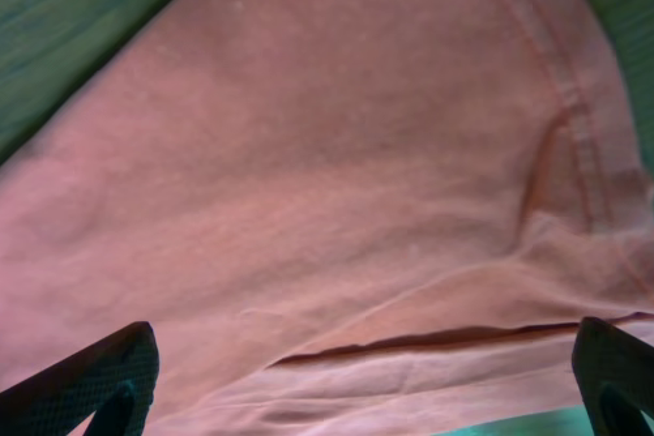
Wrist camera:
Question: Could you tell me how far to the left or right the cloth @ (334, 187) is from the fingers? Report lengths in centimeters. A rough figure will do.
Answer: 1 cm to the left.

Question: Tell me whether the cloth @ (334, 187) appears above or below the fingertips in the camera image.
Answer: Above.

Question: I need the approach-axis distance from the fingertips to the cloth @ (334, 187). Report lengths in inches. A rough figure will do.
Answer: 3 in.

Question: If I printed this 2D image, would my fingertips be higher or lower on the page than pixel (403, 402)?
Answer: Higher.

